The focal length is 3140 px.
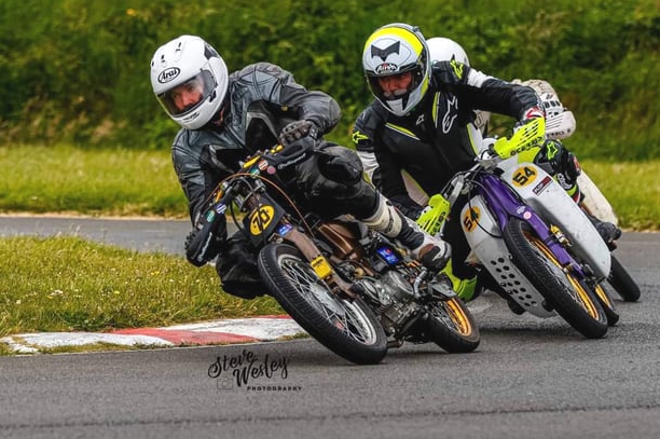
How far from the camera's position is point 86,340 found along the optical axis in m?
17.3

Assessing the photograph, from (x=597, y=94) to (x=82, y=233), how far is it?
49.4 ft

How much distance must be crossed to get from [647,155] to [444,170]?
2244 cm

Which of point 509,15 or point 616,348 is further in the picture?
point 509,15

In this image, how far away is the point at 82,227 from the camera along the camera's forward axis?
3087cm

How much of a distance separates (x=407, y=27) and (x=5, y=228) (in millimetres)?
12458

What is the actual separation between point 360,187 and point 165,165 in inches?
904

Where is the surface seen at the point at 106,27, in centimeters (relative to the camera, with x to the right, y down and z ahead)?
(-336, -288, 4718)

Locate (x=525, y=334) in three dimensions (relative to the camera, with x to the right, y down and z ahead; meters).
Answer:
(1.13, 0.67, 18.19)

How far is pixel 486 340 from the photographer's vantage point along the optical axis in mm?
17862

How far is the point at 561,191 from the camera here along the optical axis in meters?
18.3

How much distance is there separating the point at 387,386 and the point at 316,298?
1.02 m

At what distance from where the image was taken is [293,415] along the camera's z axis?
12.8 metres

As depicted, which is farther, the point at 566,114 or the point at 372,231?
the point at 566,114

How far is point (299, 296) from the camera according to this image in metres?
14.7

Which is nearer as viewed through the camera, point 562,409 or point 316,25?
point 562,409

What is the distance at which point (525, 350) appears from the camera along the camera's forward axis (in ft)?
55.0

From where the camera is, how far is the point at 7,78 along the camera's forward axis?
4671 centimetres

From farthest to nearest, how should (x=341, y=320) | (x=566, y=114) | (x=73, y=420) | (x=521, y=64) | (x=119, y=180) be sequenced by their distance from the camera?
(x=521, y=64) > (x=119, y=180) > (x=566, y=114) > (x=341, y=320) > (x=73, y=420)

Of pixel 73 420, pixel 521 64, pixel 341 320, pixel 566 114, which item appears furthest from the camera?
pixel 521 64

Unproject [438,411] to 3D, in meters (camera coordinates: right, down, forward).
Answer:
(0.45, 0.79, 12.99)

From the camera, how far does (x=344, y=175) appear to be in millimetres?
16140

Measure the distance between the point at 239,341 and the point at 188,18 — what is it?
29.1m
